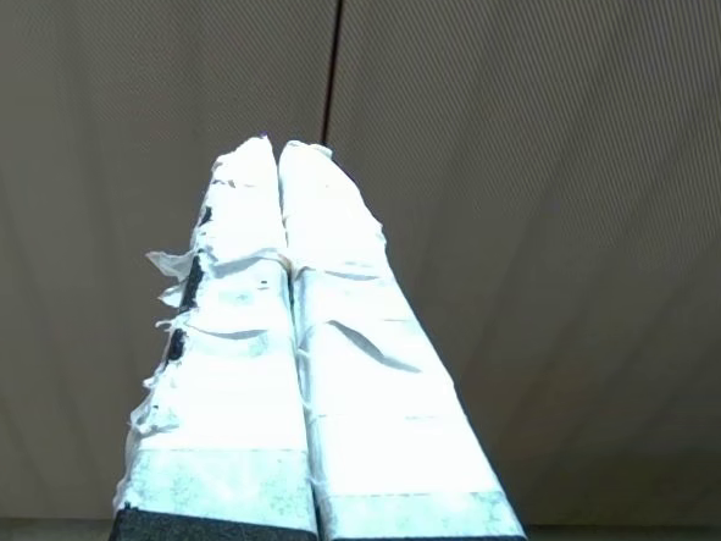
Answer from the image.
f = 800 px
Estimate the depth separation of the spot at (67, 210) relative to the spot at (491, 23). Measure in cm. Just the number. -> 5.8
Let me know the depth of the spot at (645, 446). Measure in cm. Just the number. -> 59.5
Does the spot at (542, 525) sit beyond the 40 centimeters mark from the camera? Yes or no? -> Yes.
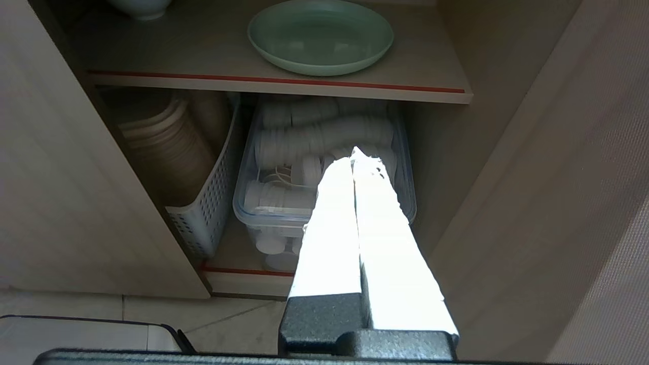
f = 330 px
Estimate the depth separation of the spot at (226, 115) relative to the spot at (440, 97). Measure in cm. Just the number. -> 28.2
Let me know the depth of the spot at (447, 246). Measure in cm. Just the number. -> 44.2
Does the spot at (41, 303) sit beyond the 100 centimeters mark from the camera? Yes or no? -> No.
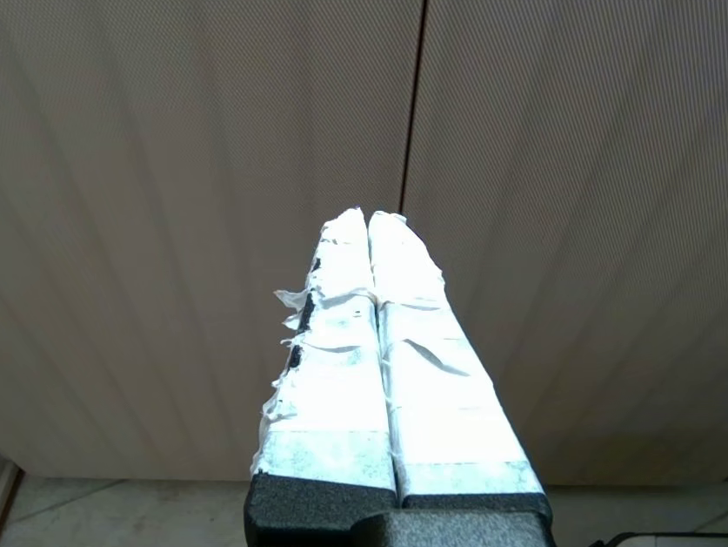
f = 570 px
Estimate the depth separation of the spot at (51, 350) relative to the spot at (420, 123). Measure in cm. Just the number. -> 16.5
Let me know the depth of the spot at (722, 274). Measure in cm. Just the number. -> 38.0
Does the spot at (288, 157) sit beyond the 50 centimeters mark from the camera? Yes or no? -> No.
